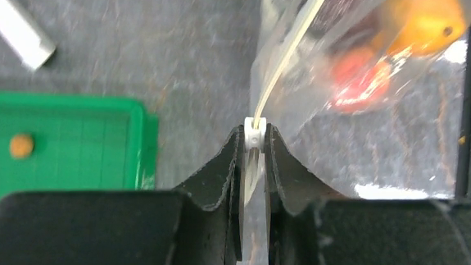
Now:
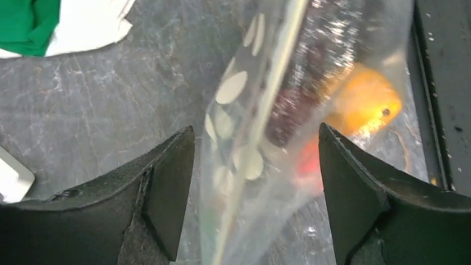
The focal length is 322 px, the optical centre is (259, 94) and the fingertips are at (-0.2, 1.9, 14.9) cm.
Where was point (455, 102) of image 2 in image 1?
out of view
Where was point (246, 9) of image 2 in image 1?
out of view
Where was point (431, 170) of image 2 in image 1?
[464, 126]
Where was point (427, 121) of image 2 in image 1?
out of view
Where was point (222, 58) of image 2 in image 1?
out of view
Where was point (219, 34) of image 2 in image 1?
out of view
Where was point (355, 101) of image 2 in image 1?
[413, 12]
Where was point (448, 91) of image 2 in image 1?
out of view
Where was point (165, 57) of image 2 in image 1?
out of view
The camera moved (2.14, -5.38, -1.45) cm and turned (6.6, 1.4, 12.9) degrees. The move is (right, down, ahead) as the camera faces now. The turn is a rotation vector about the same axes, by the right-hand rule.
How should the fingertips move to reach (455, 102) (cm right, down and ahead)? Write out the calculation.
In image 1: out of view, so can't triangulate
Depth ≈ 31.6 cm
Right of the camera ≈ 19.5 cm
Down from the camera ≈ 0.8 cm
Offset = (right, down, depth) - fingertips = (19.5, 0.8, 31.6) - (-0.2, 1.9, 14.9) = (19.7, -1.1, 16.7) cm
Is that point where the fingertips would close? no
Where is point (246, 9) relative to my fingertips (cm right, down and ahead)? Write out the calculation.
In image 1: out of view, so can't triangulate
Depth ≈ 36.4 cm
Right of the camera = (x - centre x) * depth / focal length = (246 - 259) * 36.4 / 322 = -1.5 cm
Down from the camera = (y - centre y) * depth / focal length = (9 - 94) * 36.4 / 322 = -9.6 cm
Offset = (right, down, depth) - fingertips = (-1.5, -9.6, 36.4) - (-0.2, 1.9, 14.9) = (-1.3, -11.5, 21.5) cm
Is that point where the fingertips would close? no
